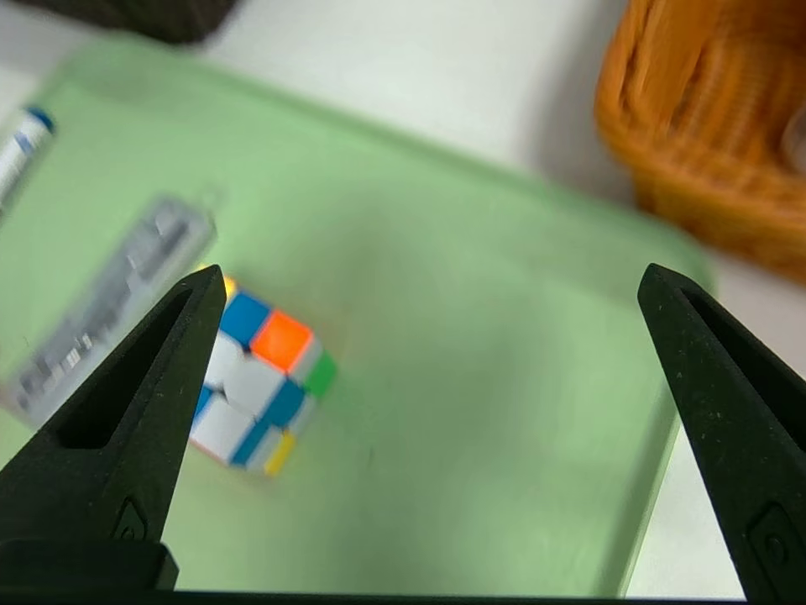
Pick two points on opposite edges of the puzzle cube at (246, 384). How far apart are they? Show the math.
Physical span ≈ 5.6 cm
Opposite edges: (207, 451), (287, 315)
Span in the image = √((287 − 207)² + (451 − 315)²) = 158 px
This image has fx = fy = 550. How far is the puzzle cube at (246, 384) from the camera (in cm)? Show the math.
Depth = focal length × physical span ÷ span in the image = 550 × 5.6 ÷ 158 = 19.5 cm
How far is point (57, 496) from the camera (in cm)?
6.9
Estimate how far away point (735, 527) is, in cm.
8.9
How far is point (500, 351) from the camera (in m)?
0.252
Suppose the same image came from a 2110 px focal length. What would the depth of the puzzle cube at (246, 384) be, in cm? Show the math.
Depth = focal length × physical span ÷ span in the image = 2110 × 5.6 ÷ 158 = 74.8 cm
